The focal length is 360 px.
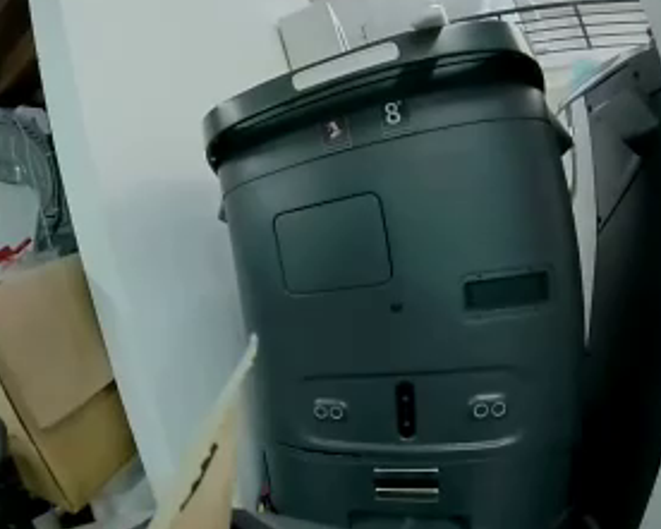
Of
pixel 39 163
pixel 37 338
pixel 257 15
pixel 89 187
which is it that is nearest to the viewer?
pixel 37 338

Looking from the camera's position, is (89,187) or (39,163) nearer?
(89,187)

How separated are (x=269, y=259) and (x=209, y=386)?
352 mm

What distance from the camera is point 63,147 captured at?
0.524m

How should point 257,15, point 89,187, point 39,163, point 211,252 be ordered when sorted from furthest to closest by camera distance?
point 257,15, point 39,163, point 211,252, point 89,187

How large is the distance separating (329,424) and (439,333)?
0.221 m

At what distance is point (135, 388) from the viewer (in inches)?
21.90

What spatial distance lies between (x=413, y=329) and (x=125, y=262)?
46.7 cm

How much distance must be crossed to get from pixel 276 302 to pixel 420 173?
0.894ft

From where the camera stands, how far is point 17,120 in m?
1.103

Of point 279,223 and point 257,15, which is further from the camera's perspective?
point 257,15

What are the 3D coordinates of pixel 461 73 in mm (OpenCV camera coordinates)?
(176, -245, 472)

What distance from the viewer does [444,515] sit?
0.529 meters

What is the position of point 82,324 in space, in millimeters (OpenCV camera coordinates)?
(-437, 97, 535)

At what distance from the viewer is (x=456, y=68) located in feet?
1.553

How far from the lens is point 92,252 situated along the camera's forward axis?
53.9cm

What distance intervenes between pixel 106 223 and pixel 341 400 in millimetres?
480

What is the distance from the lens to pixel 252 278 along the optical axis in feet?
1.893

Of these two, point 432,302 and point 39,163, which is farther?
point 39,163

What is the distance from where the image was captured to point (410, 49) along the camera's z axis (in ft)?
1.363

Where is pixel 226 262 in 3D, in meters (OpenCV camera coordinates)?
(-0.248, -0.010, 0.859)

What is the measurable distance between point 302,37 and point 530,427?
6.015 ft

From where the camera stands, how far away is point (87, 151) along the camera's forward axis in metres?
0.511
